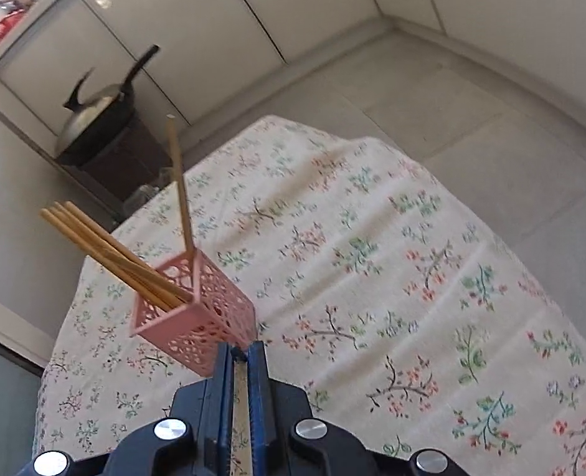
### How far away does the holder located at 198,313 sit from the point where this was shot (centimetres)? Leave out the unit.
30.2

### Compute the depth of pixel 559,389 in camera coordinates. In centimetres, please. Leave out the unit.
21.1

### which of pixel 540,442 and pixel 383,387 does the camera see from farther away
pixel 383,387

